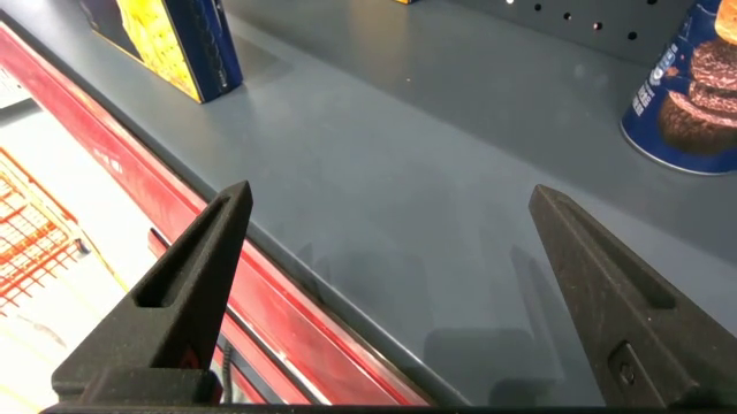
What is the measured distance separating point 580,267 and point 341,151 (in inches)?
6.41

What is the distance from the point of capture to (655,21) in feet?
0.987

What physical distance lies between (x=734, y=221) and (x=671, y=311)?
17.9 cm

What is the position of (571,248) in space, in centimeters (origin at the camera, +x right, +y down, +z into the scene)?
(5.7, 1.2, 10.5)

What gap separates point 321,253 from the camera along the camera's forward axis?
0.186 metres

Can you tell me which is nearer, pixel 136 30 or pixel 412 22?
pixel 136 30

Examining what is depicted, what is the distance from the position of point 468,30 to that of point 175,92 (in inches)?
10.31

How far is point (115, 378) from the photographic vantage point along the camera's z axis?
2.43 inches

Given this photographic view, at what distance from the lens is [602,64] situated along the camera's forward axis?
0.310 metres

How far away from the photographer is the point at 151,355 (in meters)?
0.067

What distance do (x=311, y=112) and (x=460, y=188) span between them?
4.67 inches

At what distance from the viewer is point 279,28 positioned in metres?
0.356

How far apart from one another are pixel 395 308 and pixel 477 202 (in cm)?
7.8

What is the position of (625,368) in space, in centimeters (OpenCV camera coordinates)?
(5.7, 3.6, 8.2)

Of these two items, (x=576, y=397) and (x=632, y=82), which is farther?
(x=632, y=82)

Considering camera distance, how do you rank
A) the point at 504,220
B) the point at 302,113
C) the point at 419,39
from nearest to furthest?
the point at 504,220 < the point at 302,113 < the point at 419,39

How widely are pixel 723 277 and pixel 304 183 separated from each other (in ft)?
0.705

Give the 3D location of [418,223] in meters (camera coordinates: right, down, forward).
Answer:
(0.027, 0.009, 0.197)

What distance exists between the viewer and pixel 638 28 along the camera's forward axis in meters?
0.311

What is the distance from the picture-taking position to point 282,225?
0.647 ft

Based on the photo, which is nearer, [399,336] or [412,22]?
[399,336]

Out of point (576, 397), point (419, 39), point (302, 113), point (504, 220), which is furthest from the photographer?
point (419, 39)

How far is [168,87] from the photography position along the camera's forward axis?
287 millimetres
